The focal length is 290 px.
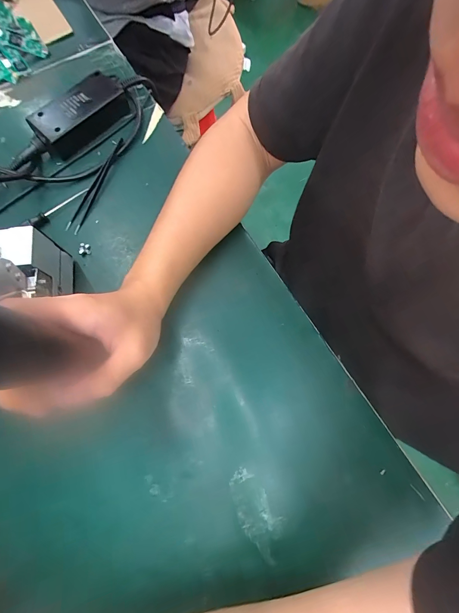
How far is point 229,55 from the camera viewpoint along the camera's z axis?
0.770 meters

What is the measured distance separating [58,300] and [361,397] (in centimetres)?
29.8

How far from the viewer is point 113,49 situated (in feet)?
1.368

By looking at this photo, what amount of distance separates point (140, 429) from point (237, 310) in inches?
6.34

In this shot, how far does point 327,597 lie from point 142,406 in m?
0.215

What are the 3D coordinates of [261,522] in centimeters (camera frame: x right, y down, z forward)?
(3.0, 20.5, 27.9)

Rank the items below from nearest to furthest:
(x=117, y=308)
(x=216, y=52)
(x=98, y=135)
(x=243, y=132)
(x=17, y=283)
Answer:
(x=117, y=308)
(x=17, y=283)
(x=243, y=132)
(x=98, y=135)
(x=216, y=52)

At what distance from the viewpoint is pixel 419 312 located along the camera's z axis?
0.806 ft

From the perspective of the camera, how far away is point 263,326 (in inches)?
12.99

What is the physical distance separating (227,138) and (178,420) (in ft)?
1.006

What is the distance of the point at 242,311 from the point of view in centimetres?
33.2

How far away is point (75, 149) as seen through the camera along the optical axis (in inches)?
14.43

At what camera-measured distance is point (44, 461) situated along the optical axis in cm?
29.7

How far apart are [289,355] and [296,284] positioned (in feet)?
0.421

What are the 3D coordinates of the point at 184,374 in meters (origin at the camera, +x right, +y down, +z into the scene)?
(-0.048, 0.073, 0.314)

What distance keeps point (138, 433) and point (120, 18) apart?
2.460 ft

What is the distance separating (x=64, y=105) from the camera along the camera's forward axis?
0.360 meters

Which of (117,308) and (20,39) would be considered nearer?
(117,308)

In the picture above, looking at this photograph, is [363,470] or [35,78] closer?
[363,470]

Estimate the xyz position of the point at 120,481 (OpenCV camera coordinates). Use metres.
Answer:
(-0.110, 0.175, 0.294)

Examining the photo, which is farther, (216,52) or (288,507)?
(216,52)

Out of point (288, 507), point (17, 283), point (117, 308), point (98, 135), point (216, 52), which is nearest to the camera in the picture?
point (117, 308)

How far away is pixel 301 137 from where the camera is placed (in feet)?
0.973
